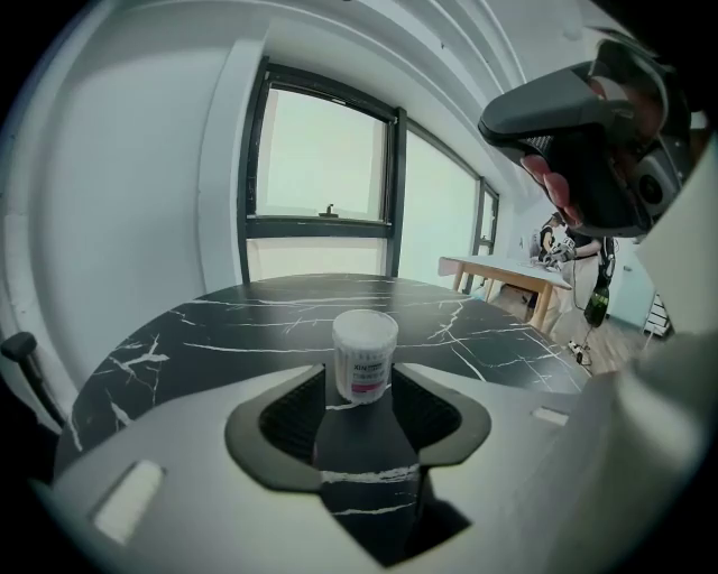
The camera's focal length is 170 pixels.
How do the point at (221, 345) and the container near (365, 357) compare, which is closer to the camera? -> container near (365, 357)
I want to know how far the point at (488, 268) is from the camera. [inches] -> 33.7
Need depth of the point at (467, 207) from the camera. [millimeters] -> 1762
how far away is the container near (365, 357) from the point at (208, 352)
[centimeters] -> 22.3
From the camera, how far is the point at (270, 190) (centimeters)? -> 71.5
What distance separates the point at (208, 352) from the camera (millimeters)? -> 178
